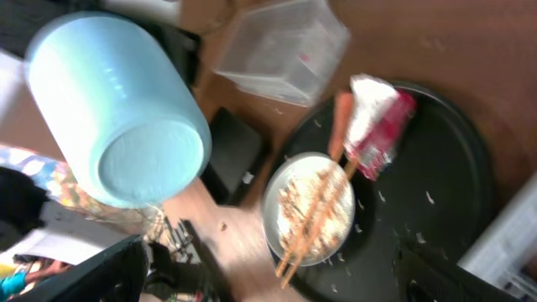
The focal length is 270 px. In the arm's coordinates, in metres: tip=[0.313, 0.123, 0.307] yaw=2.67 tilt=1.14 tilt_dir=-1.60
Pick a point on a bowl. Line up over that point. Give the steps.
Bowl: pixel (308, 163)
Where the gripper would land: (463, 291)
Gap right in the picture: about -0.179 m
Gap up in the picture: about 0.219 m
Picture right, in the arm's axes = (cos(yaw), sin(yaw)) = (cos(2.67), sin(2.67)) = (-0.891, 0.454)
Picture up, in the arm's axes = (-sin(yaw), cos(yaw)) = (-0.454, -0.891)
Move = gap right * picture right + gap up * picture up = -0.179 * (-0.891, 0.454) + 0.219 * (-0.454, -0.891) = (0.060, -0.276) m
New position = tip + move = (0.313, 0.123) + (0.060, -0.276) = (0.373, -0.153) m
Distance to move = sqrt(0.060^2 + (-0.276)^2) = 0.282 m
Lined up to begin with (within 0.02 m)? 0.282 >= 0.02, so no
